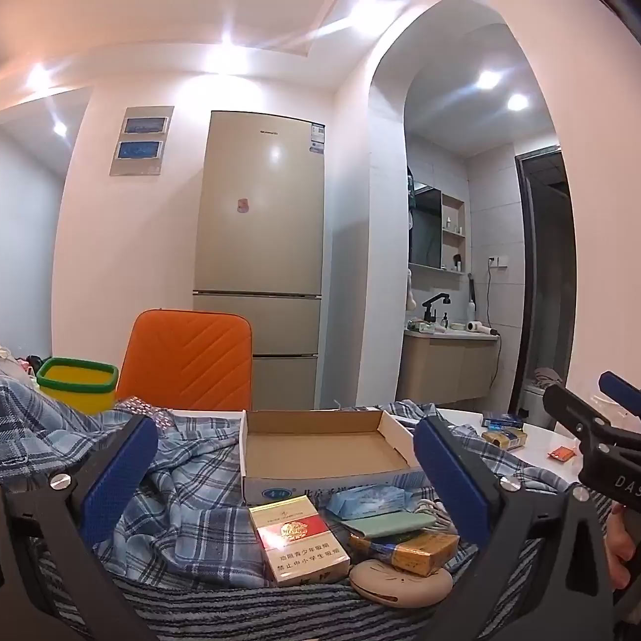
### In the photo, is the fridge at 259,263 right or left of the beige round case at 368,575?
left

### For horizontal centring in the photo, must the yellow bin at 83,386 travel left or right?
right

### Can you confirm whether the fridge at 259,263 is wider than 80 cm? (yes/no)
no

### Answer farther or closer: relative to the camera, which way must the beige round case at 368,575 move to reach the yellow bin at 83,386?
farther

